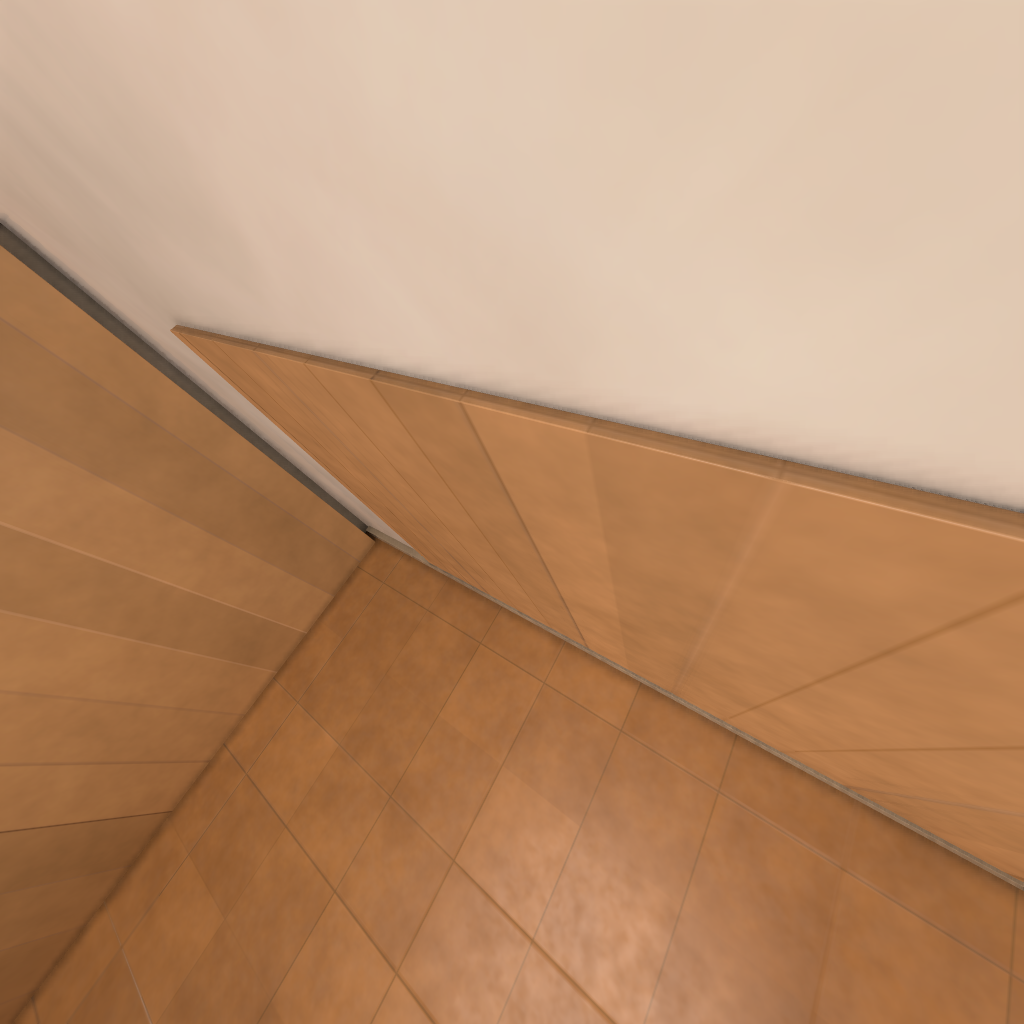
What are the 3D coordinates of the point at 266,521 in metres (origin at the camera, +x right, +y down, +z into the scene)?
(-0.952, 0.037, 1.499)

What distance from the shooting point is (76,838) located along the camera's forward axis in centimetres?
131.6

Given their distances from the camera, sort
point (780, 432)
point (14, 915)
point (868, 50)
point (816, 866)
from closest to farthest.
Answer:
point (868, 50) < point (780, 432) < point (816, 866) < point (14, 915)

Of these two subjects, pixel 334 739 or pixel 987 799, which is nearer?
pixel 987 799

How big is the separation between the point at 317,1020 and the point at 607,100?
2.010m

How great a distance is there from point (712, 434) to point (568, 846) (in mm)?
1379

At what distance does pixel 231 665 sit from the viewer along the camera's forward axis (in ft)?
5.156

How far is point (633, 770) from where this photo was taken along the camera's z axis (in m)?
1.217

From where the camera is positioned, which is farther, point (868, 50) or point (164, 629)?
point (164, 629)

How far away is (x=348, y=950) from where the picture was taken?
3.891ft

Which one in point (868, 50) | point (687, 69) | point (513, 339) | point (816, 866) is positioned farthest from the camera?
point (816, 866)

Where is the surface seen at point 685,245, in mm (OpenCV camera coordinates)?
(91, -139, 202)

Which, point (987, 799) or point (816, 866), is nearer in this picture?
point (987, 799)

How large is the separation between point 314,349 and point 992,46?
2.028ft

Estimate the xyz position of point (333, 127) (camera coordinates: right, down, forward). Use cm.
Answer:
(-11.6, -25.1, 25.2)

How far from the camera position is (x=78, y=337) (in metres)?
0.963

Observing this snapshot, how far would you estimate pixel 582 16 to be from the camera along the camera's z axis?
0.155 metres

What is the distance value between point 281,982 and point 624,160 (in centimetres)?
205.5

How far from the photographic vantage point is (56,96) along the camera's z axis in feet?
1.246

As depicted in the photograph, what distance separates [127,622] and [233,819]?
0.877m

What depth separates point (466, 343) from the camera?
36.3 centimetres

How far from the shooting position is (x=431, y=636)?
1.643m

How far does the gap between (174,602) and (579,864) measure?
155.4 cm
